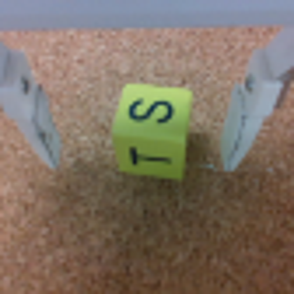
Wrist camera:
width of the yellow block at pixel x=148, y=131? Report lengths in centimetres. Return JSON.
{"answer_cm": 3.2}
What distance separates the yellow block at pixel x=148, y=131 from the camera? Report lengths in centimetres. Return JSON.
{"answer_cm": 15.9}
